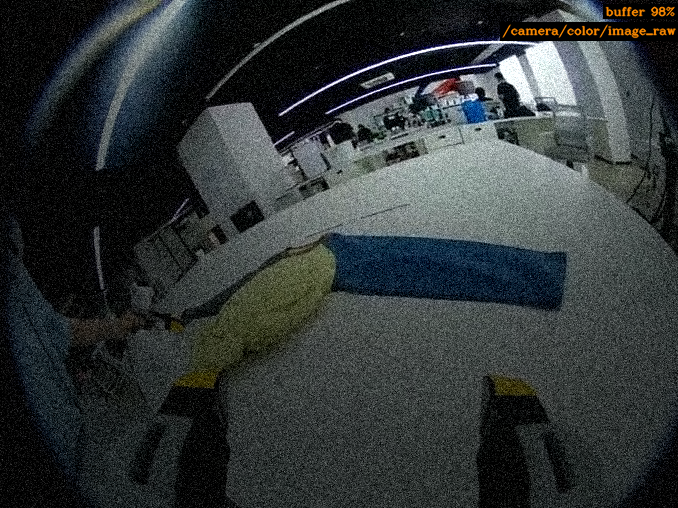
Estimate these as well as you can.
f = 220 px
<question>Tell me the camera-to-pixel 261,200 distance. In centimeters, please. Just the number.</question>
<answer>260.8</answer>
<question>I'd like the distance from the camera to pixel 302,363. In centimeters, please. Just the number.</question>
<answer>23.3</answer>
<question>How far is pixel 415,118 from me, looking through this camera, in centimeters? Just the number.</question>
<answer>434.2</answer>
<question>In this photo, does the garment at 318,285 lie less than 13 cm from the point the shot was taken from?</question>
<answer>no</answer>
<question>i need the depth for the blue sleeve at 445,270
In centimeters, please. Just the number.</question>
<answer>24.3</answer>
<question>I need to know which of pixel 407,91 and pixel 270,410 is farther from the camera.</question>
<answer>pixel 407,91</answer>
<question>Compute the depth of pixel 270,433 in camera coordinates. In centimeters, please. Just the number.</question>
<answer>16.7</answer>
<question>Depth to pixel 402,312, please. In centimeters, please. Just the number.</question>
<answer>23.1</answer>
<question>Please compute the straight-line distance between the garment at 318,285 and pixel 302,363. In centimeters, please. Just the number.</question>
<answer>11.9</answer>
